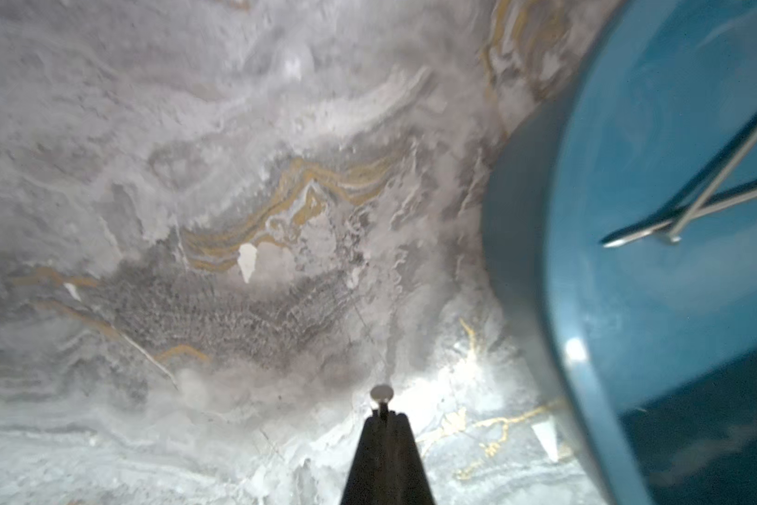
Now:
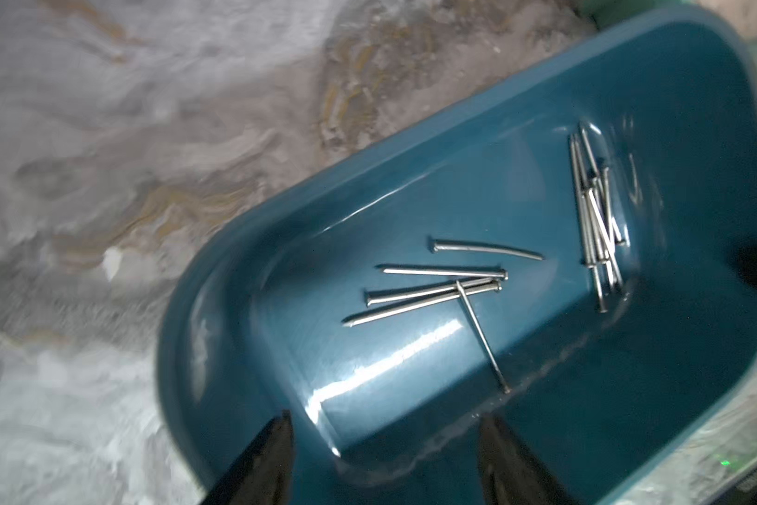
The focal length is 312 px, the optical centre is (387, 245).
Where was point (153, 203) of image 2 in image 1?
[288, 182]
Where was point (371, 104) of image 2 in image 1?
[561, 10]
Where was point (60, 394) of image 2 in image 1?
[201, 417]
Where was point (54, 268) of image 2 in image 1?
[188, 271]
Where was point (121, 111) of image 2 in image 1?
[247, 70]
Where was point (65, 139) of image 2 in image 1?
[190, 113]
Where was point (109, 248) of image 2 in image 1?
[243, 242]
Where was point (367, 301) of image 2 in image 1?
moved
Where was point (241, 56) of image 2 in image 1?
out of view
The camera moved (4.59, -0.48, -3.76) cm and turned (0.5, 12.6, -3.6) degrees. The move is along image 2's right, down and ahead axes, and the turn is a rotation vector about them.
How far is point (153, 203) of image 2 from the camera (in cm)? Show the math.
Same point in image 1: (288, 182)
Lens distortion: small
Without the rotation = (288, 182) rotated by (-0.5, -12.6, 3.6) degrees = (210, 170)
Shift in x = 210 - 153 = 57 px
Pixels from centre = 210 - 387 = -177 px
Depth = (focal length · move right - pixels from centre · move ahead) / shift = (312 · 4.59 - (-177) · (-3.76)) / 57 = (1432.08 - 665.52) / 57 = 766.56 / 57 = 13.4 cm
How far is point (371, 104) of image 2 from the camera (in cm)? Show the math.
Same point in image 1: (561, 10)
Lens distortion: small, but non-square pixels can throw off triangulation
Depth ≈ 15.3 cm
